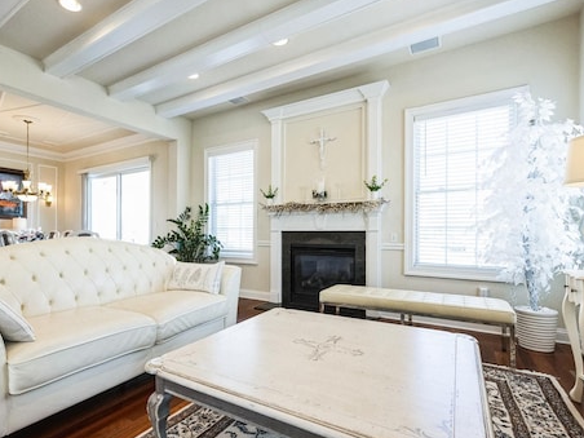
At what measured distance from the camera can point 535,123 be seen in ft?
10.9

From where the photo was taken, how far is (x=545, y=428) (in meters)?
1.91

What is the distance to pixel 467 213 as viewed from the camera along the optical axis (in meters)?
3.86

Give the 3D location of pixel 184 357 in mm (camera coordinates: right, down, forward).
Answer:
(-494, 626, 1431)

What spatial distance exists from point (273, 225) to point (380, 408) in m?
3.74

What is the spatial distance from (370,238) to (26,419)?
11.9 ft

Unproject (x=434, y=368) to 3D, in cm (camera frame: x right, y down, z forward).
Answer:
(59, 64, 149)

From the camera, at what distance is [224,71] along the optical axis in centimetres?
406

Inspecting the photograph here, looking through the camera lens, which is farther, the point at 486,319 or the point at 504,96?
the point at 504,96

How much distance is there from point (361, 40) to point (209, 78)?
188 centimetres

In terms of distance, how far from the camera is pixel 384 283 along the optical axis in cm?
419

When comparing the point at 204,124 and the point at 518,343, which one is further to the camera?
the point at 204,124

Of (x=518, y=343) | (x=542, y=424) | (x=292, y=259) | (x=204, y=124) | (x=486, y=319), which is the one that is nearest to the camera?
(x=542, y=424)

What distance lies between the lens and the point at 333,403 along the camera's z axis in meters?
1.14

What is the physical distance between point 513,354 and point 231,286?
2216 millimetres

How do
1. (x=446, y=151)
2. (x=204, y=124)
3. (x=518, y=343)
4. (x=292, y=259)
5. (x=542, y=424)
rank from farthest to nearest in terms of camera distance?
(x=204, y=124), (x=292, y=259), (x=446, y=151), (x=518, y=343), (x=542, y=424)

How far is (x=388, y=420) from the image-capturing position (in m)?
1.06

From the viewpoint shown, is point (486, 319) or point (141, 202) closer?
point (486, 319)

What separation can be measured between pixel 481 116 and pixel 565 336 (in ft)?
7.47

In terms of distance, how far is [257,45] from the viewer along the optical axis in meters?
3.21

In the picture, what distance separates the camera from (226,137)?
5.33m

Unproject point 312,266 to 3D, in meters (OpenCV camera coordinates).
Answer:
(0.24, 0.66, 4.62)

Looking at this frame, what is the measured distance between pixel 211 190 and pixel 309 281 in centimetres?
226
